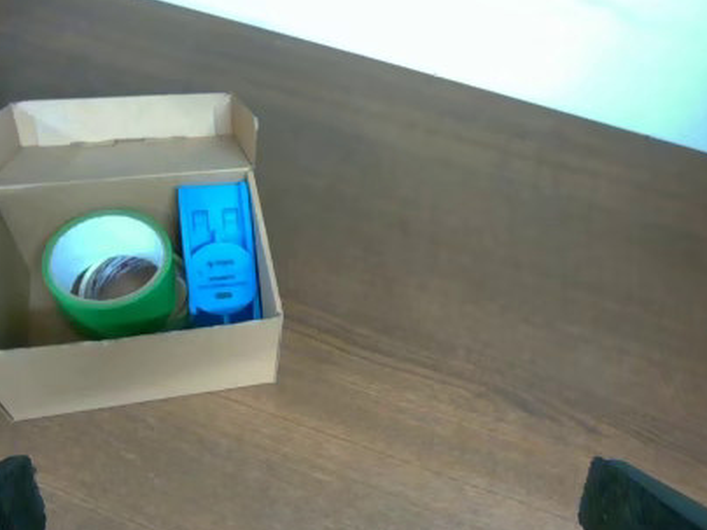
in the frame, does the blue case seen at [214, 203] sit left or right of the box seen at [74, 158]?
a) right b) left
a) right

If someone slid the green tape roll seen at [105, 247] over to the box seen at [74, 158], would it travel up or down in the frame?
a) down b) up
b) up

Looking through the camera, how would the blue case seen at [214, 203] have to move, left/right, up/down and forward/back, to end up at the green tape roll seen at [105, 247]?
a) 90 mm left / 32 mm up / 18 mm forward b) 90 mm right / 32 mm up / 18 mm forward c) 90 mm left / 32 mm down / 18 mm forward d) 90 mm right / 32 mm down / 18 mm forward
c) 90 mm left / 32 mm down / 18 mm forward

